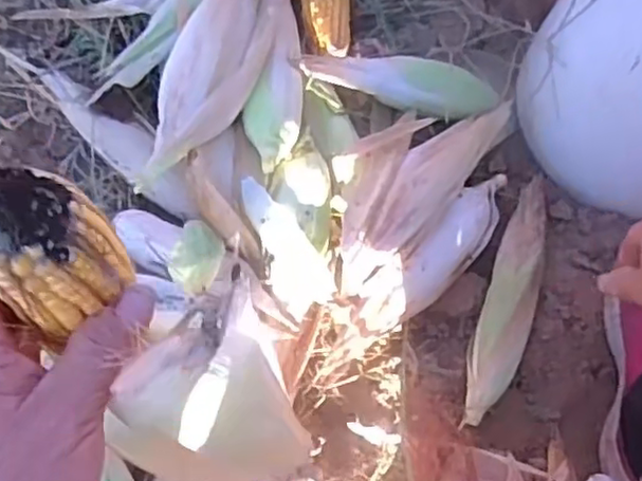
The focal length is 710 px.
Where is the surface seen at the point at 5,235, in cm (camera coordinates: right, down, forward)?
(-9.4, -0.2, 20.6)

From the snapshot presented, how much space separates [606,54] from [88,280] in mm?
518

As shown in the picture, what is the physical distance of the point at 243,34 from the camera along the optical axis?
71.9 centimetres

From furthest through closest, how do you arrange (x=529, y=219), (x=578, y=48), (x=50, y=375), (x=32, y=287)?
(x=529, y=219), (x=578, y=48), (x=50, y=375), (x=32, y=287)

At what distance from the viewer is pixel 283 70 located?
712mm

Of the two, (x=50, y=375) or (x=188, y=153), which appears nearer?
(x=50, y=375)

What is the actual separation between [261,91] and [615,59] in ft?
1.018

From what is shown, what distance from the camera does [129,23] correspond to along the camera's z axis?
757 mm

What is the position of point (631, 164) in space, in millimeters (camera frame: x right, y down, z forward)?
(288, -69, 686)

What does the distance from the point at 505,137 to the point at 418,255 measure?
20.2 cm

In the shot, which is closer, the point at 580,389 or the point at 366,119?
the point at 580,389

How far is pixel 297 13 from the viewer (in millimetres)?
804

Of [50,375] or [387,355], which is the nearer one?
[50,375]

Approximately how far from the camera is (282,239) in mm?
683

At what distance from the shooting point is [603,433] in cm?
70.0

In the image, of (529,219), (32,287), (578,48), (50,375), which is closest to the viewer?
(32,287)

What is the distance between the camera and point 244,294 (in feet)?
2.198

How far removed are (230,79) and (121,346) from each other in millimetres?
493

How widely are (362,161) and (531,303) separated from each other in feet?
0.722

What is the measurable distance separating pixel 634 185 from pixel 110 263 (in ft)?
1.977

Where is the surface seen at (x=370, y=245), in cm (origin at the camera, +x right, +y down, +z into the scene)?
(4.6, 0.6, 67.4)

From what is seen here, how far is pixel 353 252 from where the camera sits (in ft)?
2.224

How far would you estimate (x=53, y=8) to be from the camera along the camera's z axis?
29.55 inches
